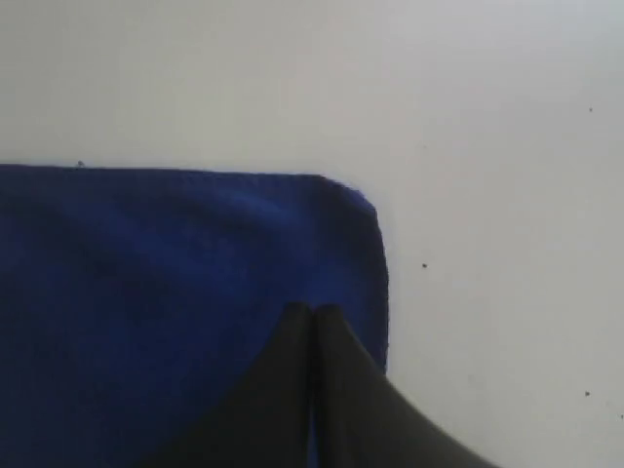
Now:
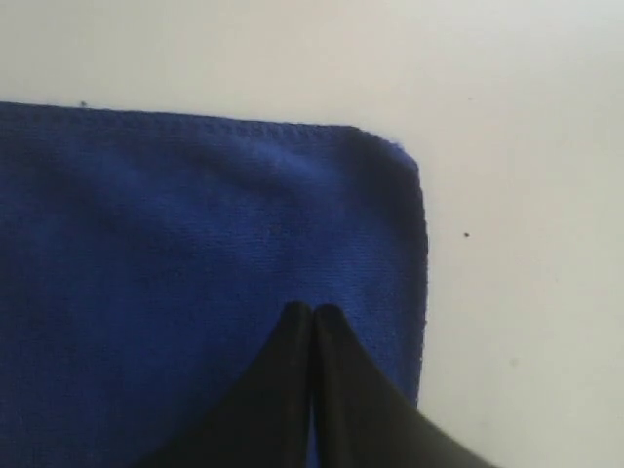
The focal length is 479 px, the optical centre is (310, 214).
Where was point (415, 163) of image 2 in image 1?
[374, 207]
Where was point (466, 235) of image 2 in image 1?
[424, 266]
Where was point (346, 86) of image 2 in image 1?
[312, 139]
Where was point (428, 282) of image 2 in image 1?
[389, 309]
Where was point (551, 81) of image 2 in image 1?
[492, 129]
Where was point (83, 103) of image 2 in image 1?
[80, 163]
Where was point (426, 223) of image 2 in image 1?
[386, 260]
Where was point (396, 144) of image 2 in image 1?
[357, 191]
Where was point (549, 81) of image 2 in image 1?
[491, 129]
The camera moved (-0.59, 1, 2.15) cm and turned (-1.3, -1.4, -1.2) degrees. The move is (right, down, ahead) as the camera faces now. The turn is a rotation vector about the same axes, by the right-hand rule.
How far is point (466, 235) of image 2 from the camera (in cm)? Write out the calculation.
Match in image 1: (424, 266)
Lens distortion: small
Without the rotation = (424, 266) rotated by (1.3, 1.4, 1.2) degrees = (435, 258)
Parallax in x = 435 - 466 = -31 px
Pixels from centre = 435 - 310 = 125 px
Depth = (focal length · move right - pixels from centre · move ahead) / parallax = (479 · (-0.59) - 125 · 2.15) / (-31) = (-282.61 - 268.75) / (-31) = -551.36 / (-31) = 17.8 cm
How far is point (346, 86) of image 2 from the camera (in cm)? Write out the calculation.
Match in image 1: (312, 139)
Lens distortion: small
Without the rotation = (312, 139) rotated by (1.3, 1.4, 1.2) degrees = (325, 128)
Parallax in y = 128 - 86 = 42 px
Pixels from centre = 128 - 214 = -86 px
Depth = (focal length · move down - pixels from centre · move ahead) / parallax = (479 · 1 - (-86) · 2.15) / 42 = (479 - (-184.9)) / 42 = 663.9 / 42 = 15.8 cm
